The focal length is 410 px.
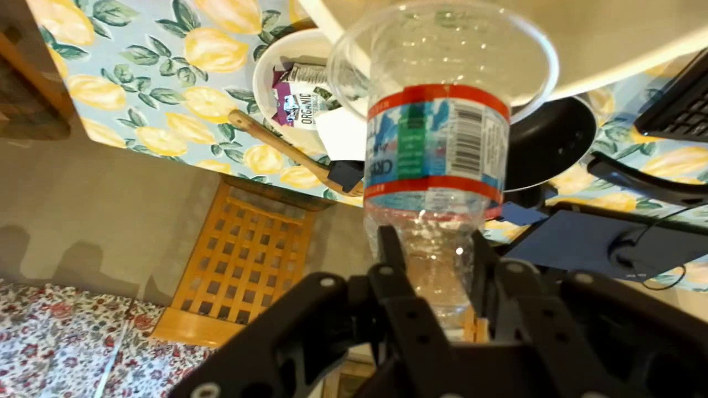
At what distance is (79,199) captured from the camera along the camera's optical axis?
1.437 m

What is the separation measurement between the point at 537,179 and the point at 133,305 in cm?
131.9

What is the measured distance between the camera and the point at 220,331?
1.265 m

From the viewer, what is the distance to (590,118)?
469 millimetres

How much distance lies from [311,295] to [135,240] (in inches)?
61.38

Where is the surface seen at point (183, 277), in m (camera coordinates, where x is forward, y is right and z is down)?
(1.264, -0.538, 0.235)

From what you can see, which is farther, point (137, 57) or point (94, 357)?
point (94, 357)

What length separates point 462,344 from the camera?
9.7 cm

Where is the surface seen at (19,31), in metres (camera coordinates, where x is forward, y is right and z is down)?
(1.415, -1.174, -0.593)

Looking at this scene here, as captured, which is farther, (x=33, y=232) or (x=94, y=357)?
(x=33, y=232)

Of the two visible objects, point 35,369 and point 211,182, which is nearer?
point 35,369

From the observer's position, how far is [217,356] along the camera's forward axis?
90 millimetres

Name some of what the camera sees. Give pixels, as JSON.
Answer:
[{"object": "clear water bottle", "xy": [437, 148]}]

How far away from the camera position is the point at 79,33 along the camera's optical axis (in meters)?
0.515

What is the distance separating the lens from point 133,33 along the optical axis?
19.91 inches

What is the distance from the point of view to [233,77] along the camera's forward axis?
0.548m

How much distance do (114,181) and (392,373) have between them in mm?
1692

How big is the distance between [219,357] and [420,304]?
0.048 m
